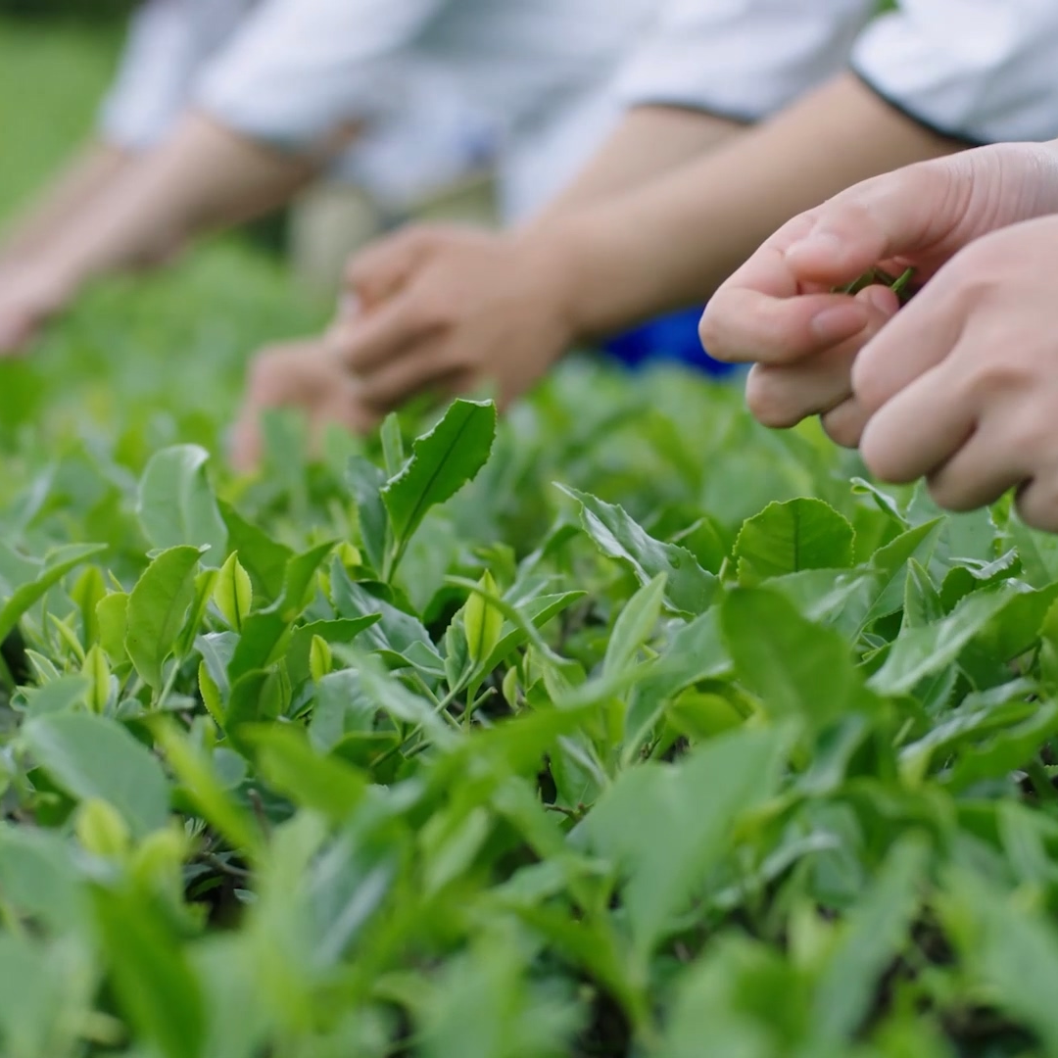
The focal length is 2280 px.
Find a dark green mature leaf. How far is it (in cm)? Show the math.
Location: (678, 823)
Endpoints: (623, 902), (756, 731)
Size in the image = sqrt((756 - 623)^2 + (902 - 731)^2) = 217 px
Real size: about 4.2 cm
Depth = focal length * real size / size in the image = 2280 * 4.2 / 217 = 44.1 cm
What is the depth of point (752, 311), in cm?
51.7
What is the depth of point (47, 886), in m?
0.441
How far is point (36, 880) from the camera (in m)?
0.442
